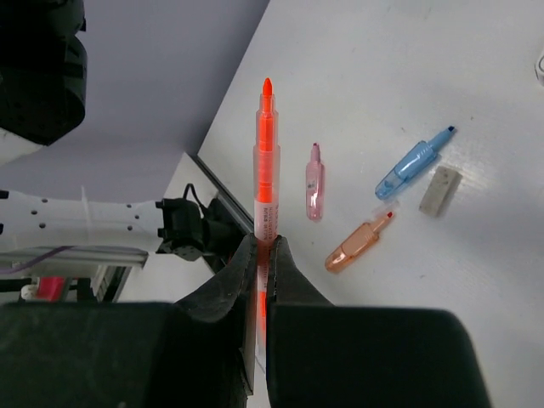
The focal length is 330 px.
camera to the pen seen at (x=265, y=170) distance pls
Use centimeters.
Maybe 12.3 cm.
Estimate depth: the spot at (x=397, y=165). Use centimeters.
Roughly 39.6 cm from the viewpoint.
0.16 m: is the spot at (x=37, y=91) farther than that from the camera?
Yes.
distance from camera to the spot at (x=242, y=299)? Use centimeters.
7.9 cm.
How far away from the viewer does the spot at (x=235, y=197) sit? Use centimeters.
That's 63.3 cm.
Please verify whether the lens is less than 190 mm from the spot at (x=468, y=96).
No.
